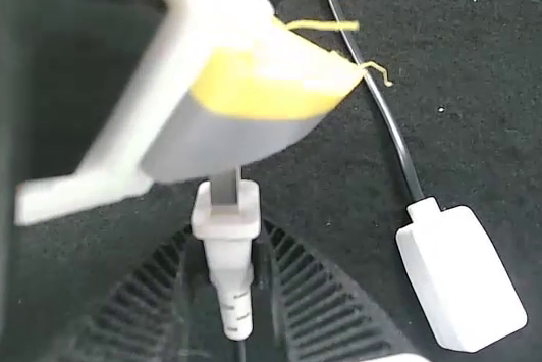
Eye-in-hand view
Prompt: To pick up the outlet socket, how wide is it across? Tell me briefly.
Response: Maybe 3.3 cm.

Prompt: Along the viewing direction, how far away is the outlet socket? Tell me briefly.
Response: Roughly 16.8 cm from the viewpoint.

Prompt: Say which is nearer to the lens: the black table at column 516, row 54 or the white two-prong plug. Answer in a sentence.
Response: That's the white two-prong plug.

